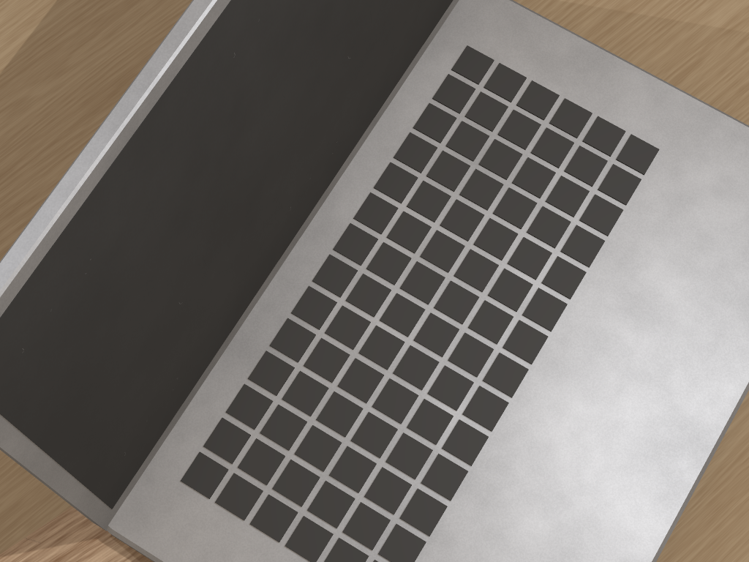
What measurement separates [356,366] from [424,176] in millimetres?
103

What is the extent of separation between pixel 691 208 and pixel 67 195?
0.34 meters

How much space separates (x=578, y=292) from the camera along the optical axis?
684 mm

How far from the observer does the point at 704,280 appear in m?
0.69

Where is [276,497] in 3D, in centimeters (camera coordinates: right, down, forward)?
(-4.5, 10.0, 65.2)

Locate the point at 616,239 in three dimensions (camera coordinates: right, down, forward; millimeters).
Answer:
(118, -20, 693)

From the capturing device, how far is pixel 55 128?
72.4 centimetres

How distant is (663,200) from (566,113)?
0.214ft

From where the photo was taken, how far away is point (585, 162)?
2.314 feet

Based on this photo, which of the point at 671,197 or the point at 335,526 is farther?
the point at 671,197

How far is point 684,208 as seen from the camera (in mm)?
699

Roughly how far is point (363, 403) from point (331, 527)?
6.0cm

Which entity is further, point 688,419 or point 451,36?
point 451,36

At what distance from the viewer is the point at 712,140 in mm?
710

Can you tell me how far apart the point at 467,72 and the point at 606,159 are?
0.274 feet

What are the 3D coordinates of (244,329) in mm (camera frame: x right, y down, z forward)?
(-62, 23, 678)

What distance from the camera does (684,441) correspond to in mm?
661

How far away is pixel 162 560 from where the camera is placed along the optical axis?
642 millimetres

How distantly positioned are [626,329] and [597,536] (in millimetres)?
100

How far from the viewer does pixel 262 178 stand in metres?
0.62
